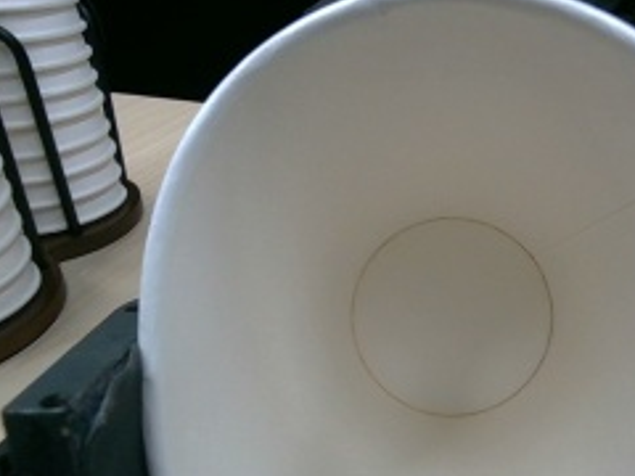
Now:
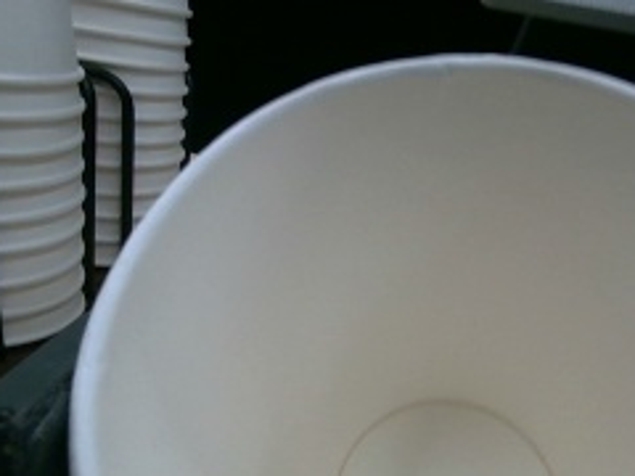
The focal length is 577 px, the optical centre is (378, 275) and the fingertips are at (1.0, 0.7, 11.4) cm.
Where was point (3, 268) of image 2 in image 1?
out of view
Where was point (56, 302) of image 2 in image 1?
[8, 279]
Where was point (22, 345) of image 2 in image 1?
out of view
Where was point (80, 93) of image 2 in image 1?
out of view
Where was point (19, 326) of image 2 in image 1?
out of view
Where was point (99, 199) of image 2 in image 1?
[21, 164]
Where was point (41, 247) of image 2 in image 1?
out of view
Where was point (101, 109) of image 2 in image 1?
out of view
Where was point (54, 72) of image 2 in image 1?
out of view
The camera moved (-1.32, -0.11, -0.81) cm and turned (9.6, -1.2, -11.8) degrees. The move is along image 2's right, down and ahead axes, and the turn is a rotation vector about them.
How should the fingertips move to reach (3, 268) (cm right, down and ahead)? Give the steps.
Same point in image 1: out of view, so can't triangulate
Estimated depth ≈ 24.2 cm
Right of the camera ≈ -15.9 cm
Down from the camera ≈ -0.3 cm
Offset = (right, down, depth) - fingertips = (-15.9, -0.3, 24.2) - (1.0, 0.7, 11.4) = (-16.9, -1.0, 12.8) cm
Between the fingers? no
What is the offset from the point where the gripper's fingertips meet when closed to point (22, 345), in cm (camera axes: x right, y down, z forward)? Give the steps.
Same point in image 1: out of view, so can't triangulate
Estimated depth ≈ 26.2 cm
Right of the camera ≈ -16.4 cm
Down from the camera ≈ 3.2 cm
Offset = (right, down, depth) - fingertips = (-16.4, 3.2, 26.2) - (1.0, 0.7, 11.4) = (-17.4, 2.5, 14.8) cm
Between the fingers? no
